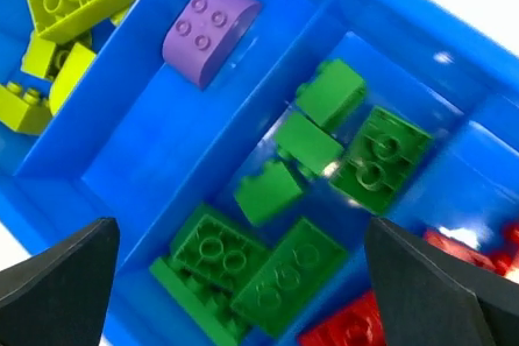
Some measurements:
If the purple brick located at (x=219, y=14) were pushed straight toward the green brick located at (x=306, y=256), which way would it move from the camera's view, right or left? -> right
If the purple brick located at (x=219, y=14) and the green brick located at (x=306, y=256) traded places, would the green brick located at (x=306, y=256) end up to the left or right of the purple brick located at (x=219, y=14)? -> left
